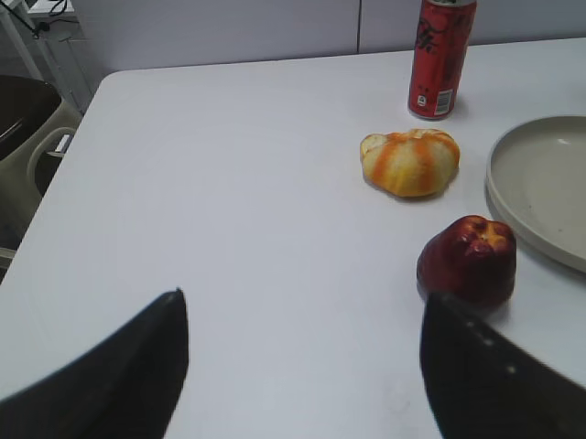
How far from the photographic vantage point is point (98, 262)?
0.423 meters

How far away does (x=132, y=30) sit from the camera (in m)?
0.639

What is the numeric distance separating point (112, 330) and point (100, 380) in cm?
32.6

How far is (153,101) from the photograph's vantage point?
2.004ft

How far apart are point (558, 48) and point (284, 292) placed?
0.550m

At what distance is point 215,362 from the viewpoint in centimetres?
34.8

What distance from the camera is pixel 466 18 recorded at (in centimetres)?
46.8

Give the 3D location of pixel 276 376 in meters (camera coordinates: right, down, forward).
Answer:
(-0.013, 0.128, 0.338)

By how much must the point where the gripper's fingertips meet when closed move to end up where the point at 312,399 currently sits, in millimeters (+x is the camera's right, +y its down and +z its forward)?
(12, 108, 204)

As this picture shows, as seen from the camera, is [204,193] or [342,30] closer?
[204,193]

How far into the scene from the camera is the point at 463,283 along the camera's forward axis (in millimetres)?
334

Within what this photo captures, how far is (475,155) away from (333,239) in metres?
0.197

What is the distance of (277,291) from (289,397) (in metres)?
0.090

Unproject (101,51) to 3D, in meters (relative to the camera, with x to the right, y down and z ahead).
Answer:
(-0.278, -0.222, 0.658)

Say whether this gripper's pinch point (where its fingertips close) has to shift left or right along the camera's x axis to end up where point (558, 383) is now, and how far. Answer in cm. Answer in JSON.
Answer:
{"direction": "right", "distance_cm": 4.3}

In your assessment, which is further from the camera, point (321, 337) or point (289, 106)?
point (289, 106)

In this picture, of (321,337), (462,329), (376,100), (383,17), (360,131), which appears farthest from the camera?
(383,17)

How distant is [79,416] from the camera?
0.066 metres

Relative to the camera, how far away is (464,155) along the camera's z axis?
1.632 feet

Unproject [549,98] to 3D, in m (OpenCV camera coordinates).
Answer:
(0.318, -0.132, 0.563)

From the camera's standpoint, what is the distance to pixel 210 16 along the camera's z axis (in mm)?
630

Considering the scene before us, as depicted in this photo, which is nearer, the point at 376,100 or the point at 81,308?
the point at 81,308

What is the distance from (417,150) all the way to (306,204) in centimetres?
12.2

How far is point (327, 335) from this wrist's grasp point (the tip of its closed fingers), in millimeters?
250

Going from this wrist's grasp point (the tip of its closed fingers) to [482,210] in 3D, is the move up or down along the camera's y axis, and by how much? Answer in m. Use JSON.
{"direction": "up", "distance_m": 0.026}

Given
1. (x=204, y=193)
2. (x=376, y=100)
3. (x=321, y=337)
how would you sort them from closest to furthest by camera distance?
(x=321, y=337), (x=204, y=193), (x=376, y=100)

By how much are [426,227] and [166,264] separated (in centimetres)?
24.7
